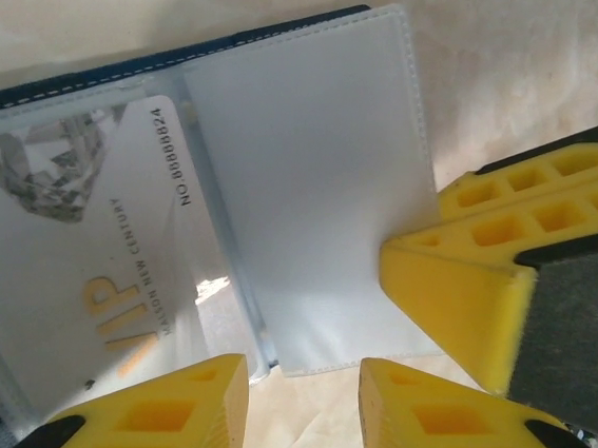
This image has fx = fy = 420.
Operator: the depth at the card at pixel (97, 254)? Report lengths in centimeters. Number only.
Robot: 9.5
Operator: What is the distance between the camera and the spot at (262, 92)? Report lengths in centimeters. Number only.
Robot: 10.0
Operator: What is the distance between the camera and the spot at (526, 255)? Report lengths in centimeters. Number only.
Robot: 7.9
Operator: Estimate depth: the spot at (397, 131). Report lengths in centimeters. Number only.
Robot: 10.1
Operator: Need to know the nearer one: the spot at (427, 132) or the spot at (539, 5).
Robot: spot at (427, 132)
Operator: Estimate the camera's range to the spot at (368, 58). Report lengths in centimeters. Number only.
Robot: 9.5
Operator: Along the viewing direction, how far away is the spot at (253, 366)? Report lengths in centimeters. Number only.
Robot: 12.8
